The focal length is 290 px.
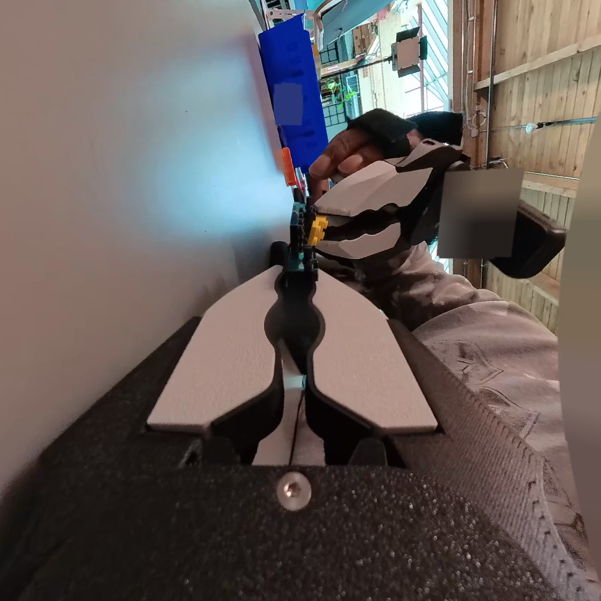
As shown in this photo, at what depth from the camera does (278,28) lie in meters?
0.566

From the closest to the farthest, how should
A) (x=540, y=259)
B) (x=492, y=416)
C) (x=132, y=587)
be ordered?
(x=132, y=587) < (x=492, y=416) < (x=540, y=259)

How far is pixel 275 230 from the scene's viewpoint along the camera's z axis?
0.386 metres

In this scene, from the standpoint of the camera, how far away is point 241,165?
10.79 inches

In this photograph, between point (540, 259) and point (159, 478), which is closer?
point (159, 478)

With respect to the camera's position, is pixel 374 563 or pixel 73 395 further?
pixel 73 395

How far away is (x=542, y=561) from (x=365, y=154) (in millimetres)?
197

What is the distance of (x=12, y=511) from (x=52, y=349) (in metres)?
0.034

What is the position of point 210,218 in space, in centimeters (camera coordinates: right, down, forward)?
(-5.8, -5.3, 18.4)

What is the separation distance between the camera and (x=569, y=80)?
297.8 cm

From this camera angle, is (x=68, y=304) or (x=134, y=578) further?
(x=68, y=304)

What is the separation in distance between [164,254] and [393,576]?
0.423 feet

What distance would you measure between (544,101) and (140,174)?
493.5cm

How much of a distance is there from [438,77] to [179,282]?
6.446 metres

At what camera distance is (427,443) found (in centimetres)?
6.2

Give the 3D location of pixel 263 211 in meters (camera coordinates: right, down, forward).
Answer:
(-0.043, -0.105, 0.334)

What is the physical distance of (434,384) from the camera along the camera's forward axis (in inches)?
2.93

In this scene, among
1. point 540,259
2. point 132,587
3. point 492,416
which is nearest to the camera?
point 132,587

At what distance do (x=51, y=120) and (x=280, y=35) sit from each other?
2.249 ft

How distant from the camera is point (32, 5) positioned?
0.273 feet

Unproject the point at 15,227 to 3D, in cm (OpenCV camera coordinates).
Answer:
(-7.0, -1.8, 7.1)

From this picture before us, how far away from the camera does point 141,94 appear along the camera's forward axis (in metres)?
0.131

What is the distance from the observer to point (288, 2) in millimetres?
3143
